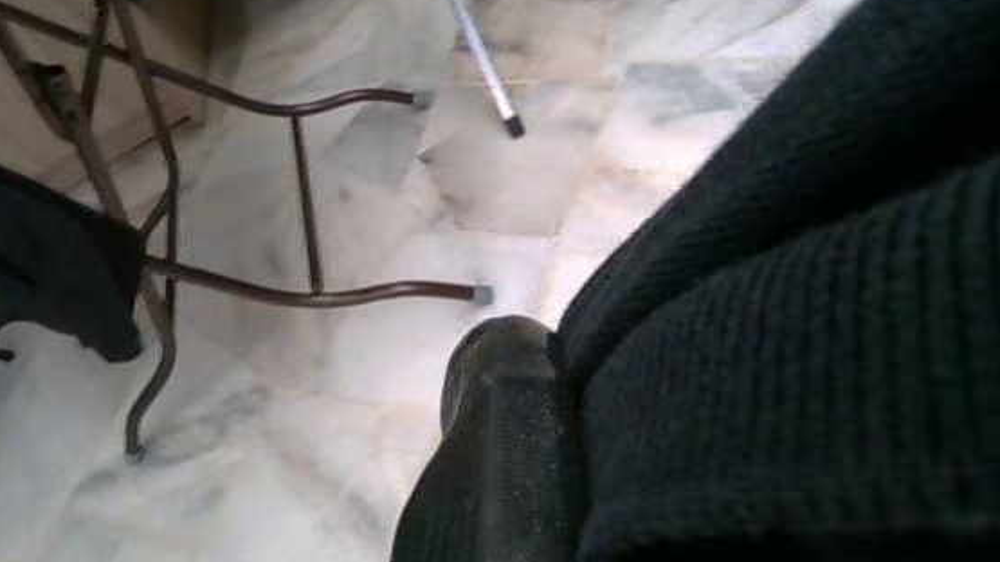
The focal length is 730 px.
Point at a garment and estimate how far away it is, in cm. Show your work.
Position in the image: (26, 251)
Opposite edges: (4, 325), (59, 194)
Size in the image = sqrt((59 - 4)^2 + (325 - 194)^2) = 142 px
Physical size: about 9.9 cm
Depth = focal length * physical size / size in the image = 730 * 9.9 / 142 = 50.9 cm
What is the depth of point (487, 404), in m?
0.07
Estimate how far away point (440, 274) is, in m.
1.01
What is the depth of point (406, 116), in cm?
120.7
